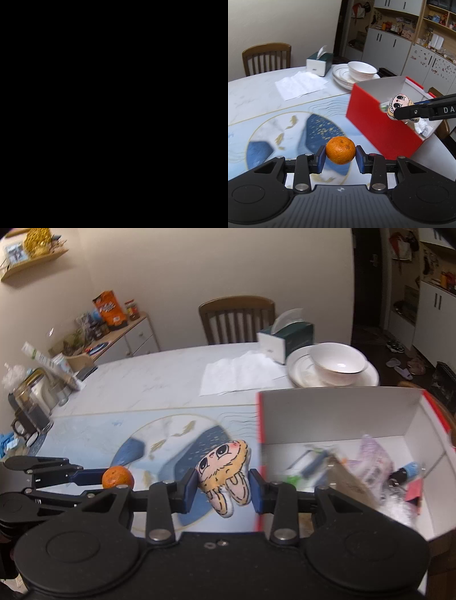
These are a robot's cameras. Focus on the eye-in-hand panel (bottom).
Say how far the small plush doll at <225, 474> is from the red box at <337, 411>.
22.7 centimeters

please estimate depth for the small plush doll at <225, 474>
13.1 centimeters

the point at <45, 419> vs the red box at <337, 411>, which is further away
The point at <45, 419>

